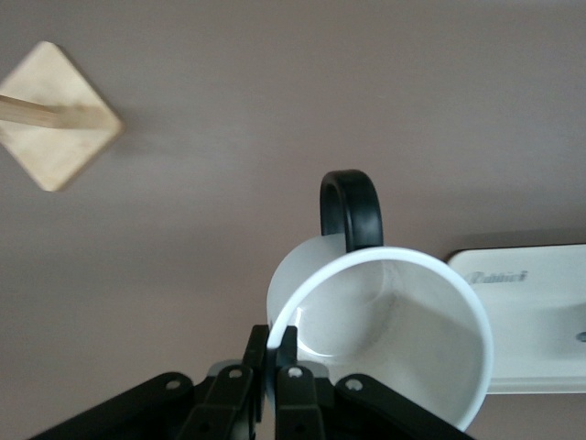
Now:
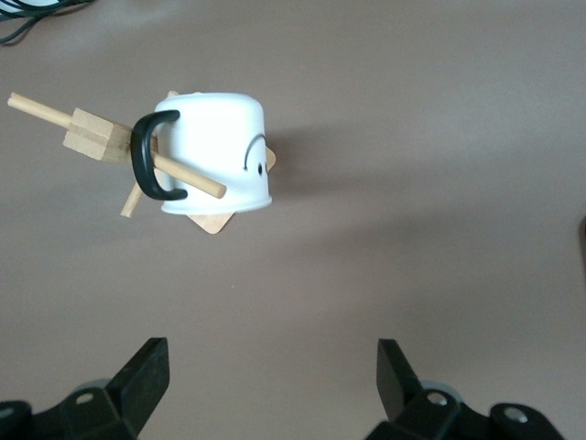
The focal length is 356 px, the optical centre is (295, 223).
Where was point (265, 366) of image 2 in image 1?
[86, 335]
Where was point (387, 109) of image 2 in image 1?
[243, 92]
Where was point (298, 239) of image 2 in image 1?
[133, 214]
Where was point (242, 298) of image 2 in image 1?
[71, 262]
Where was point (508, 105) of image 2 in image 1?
[380, 110]
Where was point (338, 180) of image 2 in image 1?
[181, 159]
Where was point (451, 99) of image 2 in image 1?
[316, 92]
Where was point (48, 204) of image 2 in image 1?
out of view
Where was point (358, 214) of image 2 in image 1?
[197, 200]
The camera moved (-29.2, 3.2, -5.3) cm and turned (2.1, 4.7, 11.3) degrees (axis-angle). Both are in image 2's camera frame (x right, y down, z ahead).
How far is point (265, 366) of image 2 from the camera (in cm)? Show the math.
Same point in image 1: (86, 335)
Lens distortion: small
Corrected for the turn = (86, 335) rotated by (-2.1, -4.7, -11.3) degrees = (71, 400)
Shift in x = 71 - 265 = -194 px
Pixels from centre = 71 - 295 = -224 px
Depth = (focal length * move right - pixels from centre * move ahead) / shift = (356 * (-29.2) - (-224) * (-5.3)) / (-194) = (-10395.2 - 1187.2) / (-194) = -11582.4 / (-194) = 59.7 cm
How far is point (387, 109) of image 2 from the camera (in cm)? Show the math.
Same point in image 1: (243, 92)
Lens distortion: small
Corrected for the turn = (243, 92) rotated by (-2.1, -4.7, -11.3) degrees = (190, 120)
Shift in x = 190 - 387 = -197 px
Pixels from centre = 190 - 295 = -105 px
Depth = (focal length * move right - pixels from centre * move ahead) / shift = (356 * (-29.2) - (-105) * (-5.3)) / (-197) = (-10395.2 - 556.5) / (-197) = -10951.7 / (-197) = 55.6 cm
